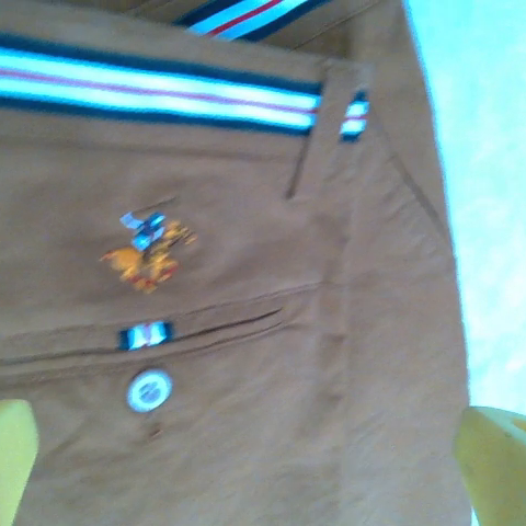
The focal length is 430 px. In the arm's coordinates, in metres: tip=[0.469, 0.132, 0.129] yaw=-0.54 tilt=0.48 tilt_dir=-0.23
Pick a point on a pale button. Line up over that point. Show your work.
Pale button: at (150, 389)
Where the gripper would land: (158, 305)
Error right in the image ~ -0.007 m
Error up in the image ~ -0.030 m
Image right, in the arm's axes = (cos(yaw), sin(yaw)) = (cos(-0.54), sin(-0.54)) = (0.858, -0.514)
Image up, in the arm's axes = (-sin(yaw), cos(yaw)) = (0.514, 0.858)
Move = error right * image right + error up * image up = -0.007 * (0.858, -0.514) + (-0.030) * (0.514, 0.858) = (-0.021, -0.022) m
New position = tip + move = (0.469, 0.132) + (-0.021, -0.022) = (0.448, 0.110) m
Distance to move = sqrt((-0.021)**2 + (-0.022)**2) = 0.030 m
Lined up to begin with (within 0.02 m)? 0.030 >= 0.02, so no
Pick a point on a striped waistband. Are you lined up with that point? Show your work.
Striped waistband: at (119, 92)
Where the gripper would land: (158, 305)
Error right in the image ~ -0.008 m
Error up in the image ~ 0.072 m
Image right, in the arm's axes = (cos(yaw), sin(yaw)) = (cos(-0.54), sin(-0.54)) = (0.858, -0.514)
Image up, in the arm's axes = (-sin(yaw), cos(yaw)) = (0.514, 0.858)
Move = error right * image right + error up * image up = -0.008 * (0.858, -0.514) + 0.072 * (0.514, 0.858) = (0.030, 0.066) m
New position = tip + move = (0.469, 0.132) + (0.030, 0.066) = (0.499, 0.198) m
Distance to move = sqrt(0.030**2 + 0.066**2) = 0.072 m
Lined up (within 0.02 m)? 0.072 >= 0.02, so no
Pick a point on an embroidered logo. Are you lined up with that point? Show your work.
Embroidered logo: at (150, 254)
Where the gripper would land: (158, 305)
Error right in the image ~ -0.001 m
Error up in the image ~ 0.018 m
Image right, in the arm's axes = (cos(yaw), sin(yaw)) = (cos(-0.54), sin(-0.54)) = (0.858, -0.514)
Image up, in the arm's axes = (-sin(yaw), cos(yaw)) = (0.514, 0.858)
Move = error right * image right + error up * image up = -0.001 * (0.858, -0.514) + 0.018 * (0.514, 0.858) = (0.008, 0.016) m
New position = tip + move = (0.469, 0.132) + (0.008, 0.016) = (0.477, 0.148) m
Distance to move = sqrt(0.008**2 + 0.016**2) = 0.018 m
Lined up (within 0.02 m)? 0.018 < 0.02, so yes
